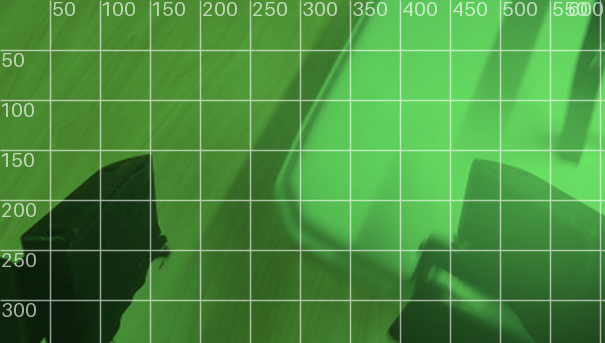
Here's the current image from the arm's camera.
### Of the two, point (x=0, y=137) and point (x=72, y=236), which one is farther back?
Point (x=0, y=137).

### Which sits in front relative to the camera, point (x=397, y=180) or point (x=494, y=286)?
Point (x=494, y=286).

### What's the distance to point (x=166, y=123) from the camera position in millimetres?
About 307 mm.

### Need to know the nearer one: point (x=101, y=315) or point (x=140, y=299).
Point (x=101, y=315).

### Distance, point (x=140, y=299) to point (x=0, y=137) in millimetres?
About 185 mm.

